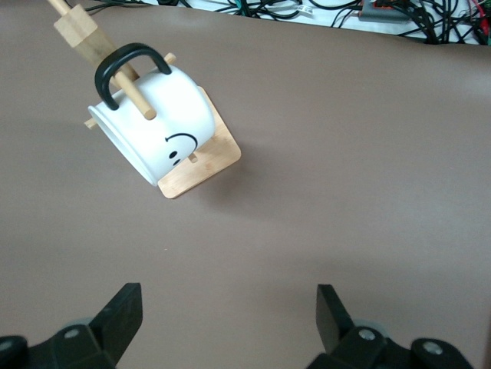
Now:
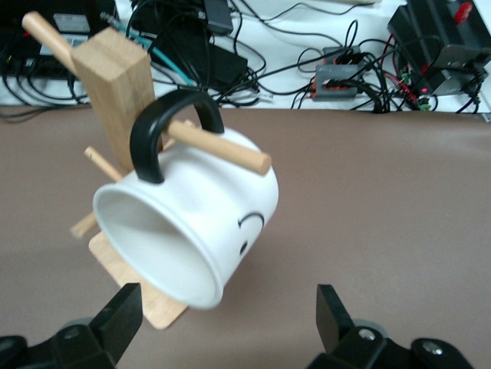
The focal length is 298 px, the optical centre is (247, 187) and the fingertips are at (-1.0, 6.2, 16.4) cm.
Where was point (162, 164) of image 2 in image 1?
[118, 96]
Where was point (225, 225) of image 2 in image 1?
[154, 139]
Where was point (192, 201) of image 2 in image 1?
[133, 123]
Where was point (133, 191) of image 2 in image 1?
[98, 113]
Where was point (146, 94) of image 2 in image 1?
[106, 49]
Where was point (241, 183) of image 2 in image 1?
[169, 116]
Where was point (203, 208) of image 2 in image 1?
[139, 128]
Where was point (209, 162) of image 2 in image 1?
[149, 98]
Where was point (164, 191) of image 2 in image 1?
[116, 115]
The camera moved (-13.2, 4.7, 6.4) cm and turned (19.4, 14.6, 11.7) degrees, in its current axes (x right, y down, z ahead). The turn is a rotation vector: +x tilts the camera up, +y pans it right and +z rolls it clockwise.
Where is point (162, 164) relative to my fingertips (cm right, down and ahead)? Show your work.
Match in image 1: (118, 96)
Lens distortion: small
Without the rotation = (118, 96) rotated by (-19.4, -14.6, -11.7) degrees = (12, 233)
Parallax in x = 12 - 162 = -150 px
Pixels from centre = 12 - 247 = -235 px
Depth = (focal length × move right - pixels from centre × move ahead) / parallax = (298 × (-13.2) - (-235) × 6.4) / (-150) = (-3933.6 - (-1504)) / (-150) = -2429.6 / (-150) = 16.2 cm
Right of the camera = (x - centre x) × depth / focal length = (162 - 247) × 16.2 / 298 = -4.6 cm
Down from the camera = (y - centre y) × depth / focal length = (164 - 187) × 16.2 / 298 = -1.3 cm
From the fingertips = (right, down, depth) - fingertips = (-4.6, -1.3, 16.2) - (-1.0, 6.2, 16.4) = (-3.6, -7.5, -0.2) cm
Would the fingertips close on that exact spot? no
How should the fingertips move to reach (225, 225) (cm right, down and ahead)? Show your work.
Match in image 1: (154, 139)
Lens distortion: small
Without the rotation = (154, 139) rotated by (-19.4, -14.6, -11.7) degrees = (61, 273)
Parallax in x = 61 - 225 = -164 px
Pixels from centre = 61 - 247 = -186 px
Depth = (focal length × move right - pixels from centre × move ahead) / parallax = (298 × (-13.2) - (-186) × 6.4) / (-164) = (-3933.6 - (-1190.4)) / (-164) = -2743.2 / (-164) = 16.7 cm
Right of the camera = (x - centre x) × depth / focal length = (225 - 247) × 16.7 / 298 = -1.2 cm
Down from the camera = (y - centre y) × depth / focal length = (225 - 187) × 16.7 / 298 = 2.1 cm
From the fingertips = (right, down, depth) - fingertips = (-1.2, 2.1, 16.7) - (-1.0, 6.2, 16.4) = (-0.2, -4.1, 0.3) cm
Would the fingertips close on that exact spot? no
